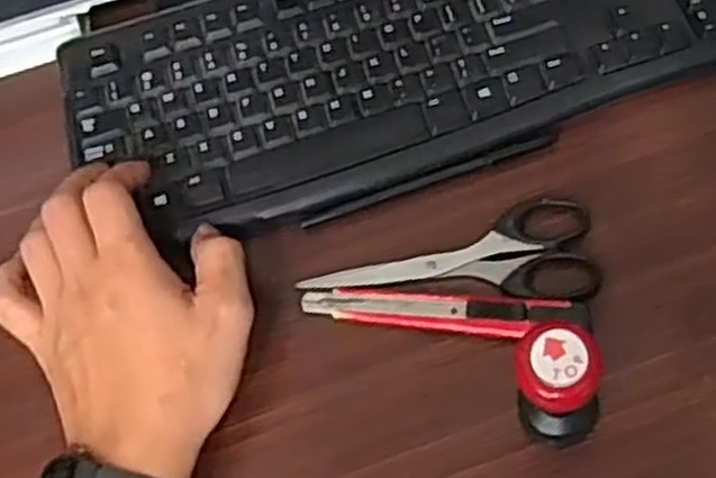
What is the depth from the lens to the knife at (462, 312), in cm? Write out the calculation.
Edge pixels: (300, 306), (589, 323)
True span across the line of sight ≈ 14.4 cm
Span in pixels = √((589 − 300)² + (323 − 306)²) = 289 px
Focal length ≈ 850 px
Depth = focal length × true span / span in pixels = 850 × 14.4 / 289 = 42.4 cm
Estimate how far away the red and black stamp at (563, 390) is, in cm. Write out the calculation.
Edge pixels: (557, 322), (557, 444)
True span across the line of sight ≈ 5.3 cm
Span in pixels = 444 − 322 = 122 px
Depth = focal length × true span / span in pixels = 850 × 5.3 / 122 = 36.9 cm
